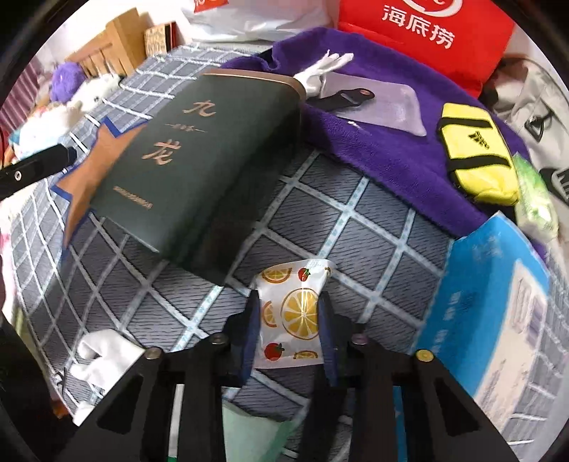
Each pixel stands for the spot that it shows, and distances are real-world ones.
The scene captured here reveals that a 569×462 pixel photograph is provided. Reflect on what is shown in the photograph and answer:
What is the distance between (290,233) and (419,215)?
0.319 feet

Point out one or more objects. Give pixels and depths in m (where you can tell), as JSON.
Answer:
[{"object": "checked blanket", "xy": [356, 220], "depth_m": 0.139}, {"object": "purple towel", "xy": [391, 156], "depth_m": 0.119}, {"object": "yellow pouch", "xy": [473, 153]}, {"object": "clear case", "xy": [377, 103]}, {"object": "white glove", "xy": [320, 73], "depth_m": 0.159}]

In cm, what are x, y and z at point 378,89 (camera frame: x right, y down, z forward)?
(9.3, -16.0, 17.5)

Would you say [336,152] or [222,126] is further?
[336,152]

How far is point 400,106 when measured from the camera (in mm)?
166

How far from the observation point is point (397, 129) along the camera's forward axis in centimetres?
15.8

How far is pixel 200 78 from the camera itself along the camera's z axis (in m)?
0.11

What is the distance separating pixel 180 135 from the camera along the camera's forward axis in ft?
0.28

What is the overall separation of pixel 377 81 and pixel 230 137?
20.1cm

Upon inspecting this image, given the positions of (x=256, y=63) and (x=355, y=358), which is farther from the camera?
(x=256, y=63)

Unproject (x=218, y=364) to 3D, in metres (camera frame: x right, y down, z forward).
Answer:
(-0.025, 0.044, 0.067)

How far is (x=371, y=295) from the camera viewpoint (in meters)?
0.12

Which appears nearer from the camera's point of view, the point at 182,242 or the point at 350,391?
the point at 182,242

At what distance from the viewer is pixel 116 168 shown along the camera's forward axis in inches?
3.28

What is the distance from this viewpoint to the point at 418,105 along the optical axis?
16.8 cm

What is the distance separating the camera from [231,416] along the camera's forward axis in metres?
0.10

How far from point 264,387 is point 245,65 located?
0.25 meters

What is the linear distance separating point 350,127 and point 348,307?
11.3cm
